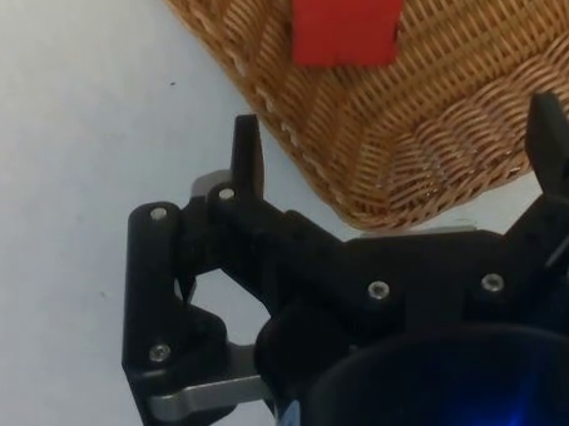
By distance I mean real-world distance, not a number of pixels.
Between the point at (201, 80) and the point at (328, 24), the distance is 4.5 inches.
The camera is separated from the point at (391, 93) by 17.2 inches.
In the comparison between the point at (328, 24) and the point at (15, 298), the closer to the camera is the point at (328, 24).
From the look of it, the point at (82, 219) is 19.9 inches from the camera.
The distance separating the point at (82, 219) and the point at (52, 424) is roughly 8.8 inches.
Seen from the camera, the point at (201, 80) lies at a depth of 17.5 inches.
Comparing the point at (52, 424) and the point at (252, 38), the smaller distance from the camera belongs to the point at (252, 38).
